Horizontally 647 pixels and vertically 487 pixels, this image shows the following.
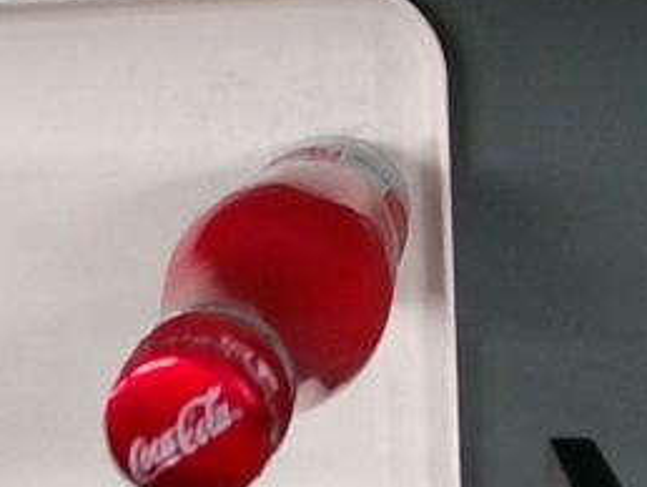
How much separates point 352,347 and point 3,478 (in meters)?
0.198

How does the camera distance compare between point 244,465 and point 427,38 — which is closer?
point 244,465

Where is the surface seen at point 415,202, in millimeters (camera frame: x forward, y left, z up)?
(324, -30, 14)

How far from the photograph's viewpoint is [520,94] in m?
0.315

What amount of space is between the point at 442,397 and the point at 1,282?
0.160 m

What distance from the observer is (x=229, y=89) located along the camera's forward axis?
0.322 metres

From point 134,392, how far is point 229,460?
0.77 inches

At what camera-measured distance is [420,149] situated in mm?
319

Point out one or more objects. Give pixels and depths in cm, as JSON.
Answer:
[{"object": "bottle", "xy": [204, 407], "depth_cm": 16.4}]

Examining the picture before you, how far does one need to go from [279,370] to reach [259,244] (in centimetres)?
4.6

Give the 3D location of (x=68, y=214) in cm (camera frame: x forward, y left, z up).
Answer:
(33.7, 8.9, 1.0)

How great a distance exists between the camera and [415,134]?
319 millimetres

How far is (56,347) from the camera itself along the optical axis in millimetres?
348

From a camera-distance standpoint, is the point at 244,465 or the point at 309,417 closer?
the point at 244,465

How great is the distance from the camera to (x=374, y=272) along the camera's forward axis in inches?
9.04

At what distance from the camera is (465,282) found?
331 mm

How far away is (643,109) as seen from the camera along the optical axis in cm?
31.2

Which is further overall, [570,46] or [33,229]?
[33,229]
